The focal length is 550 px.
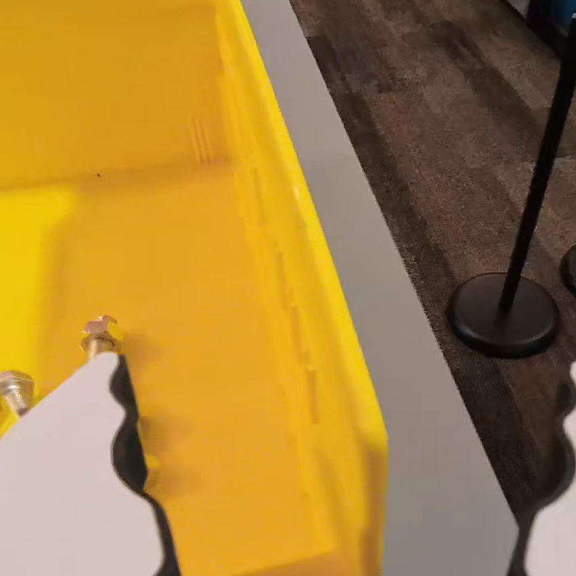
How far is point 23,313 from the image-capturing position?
0.273 metres

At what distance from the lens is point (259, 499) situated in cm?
19.1

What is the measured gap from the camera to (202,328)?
0.837 feet

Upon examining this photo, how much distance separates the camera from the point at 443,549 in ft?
0.560
